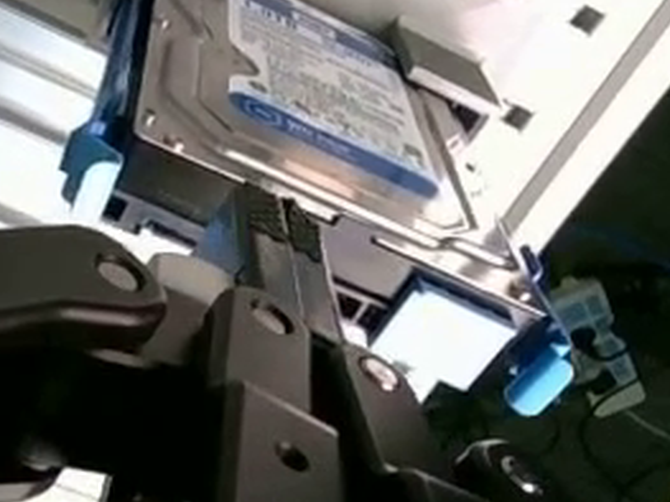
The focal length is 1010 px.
**Where along the depth axis is the spot at (406, 217), counting from the camera?**
22.9 cm

**Distance of the spot at (559, 118) from the lens?**
38.1 cm

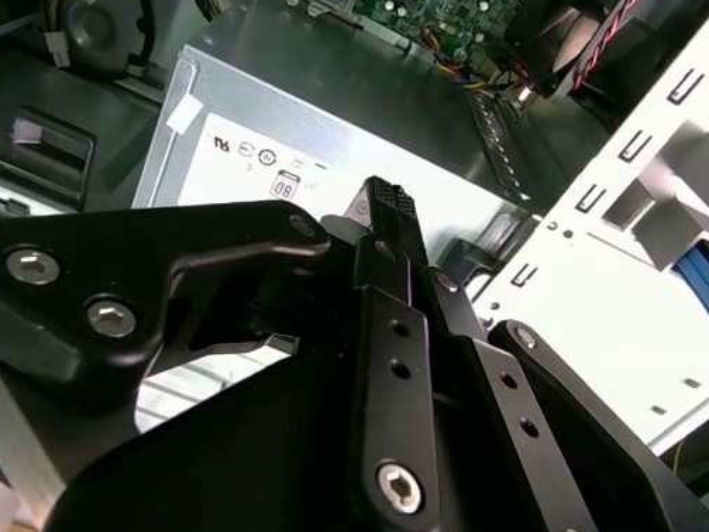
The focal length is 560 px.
**Where along the depth axis is the spot at (81, 10), counting from the camera?**
31.6 cm

**Distance of the spot at (434, 212) from the lens?**
21.5 cm

